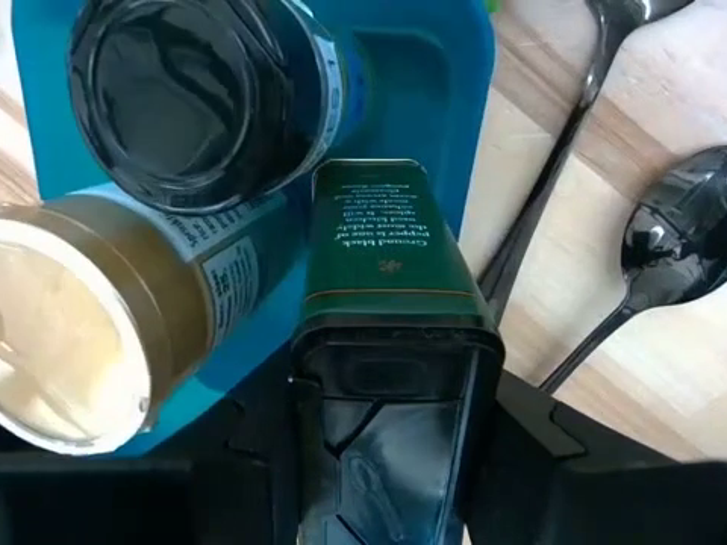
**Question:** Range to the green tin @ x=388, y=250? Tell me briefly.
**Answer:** The green tin @ x=388, y=250 sits about 0.090 m away.

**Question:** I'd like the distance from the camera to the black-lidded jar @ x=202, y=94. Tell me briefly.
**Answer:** 0.086 m from the camera.

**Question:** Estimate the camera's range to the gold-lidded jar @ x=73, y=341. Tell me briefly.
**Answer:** It's about 0.103 m away.

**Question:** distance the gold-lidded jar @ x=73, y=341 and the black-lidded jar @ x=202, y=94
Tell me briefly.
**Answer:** It comes to 0.060 m.

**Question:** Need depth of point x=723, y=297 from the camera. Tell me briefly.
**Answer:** Roughly 0.183 m.

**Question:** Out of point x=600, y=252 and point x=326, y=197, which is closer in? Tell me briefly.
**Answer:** The closer one is point x=326, y=197.

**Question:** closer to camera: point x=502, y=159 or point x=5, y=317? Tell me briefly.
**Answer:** I'd say point x=5, y=317.

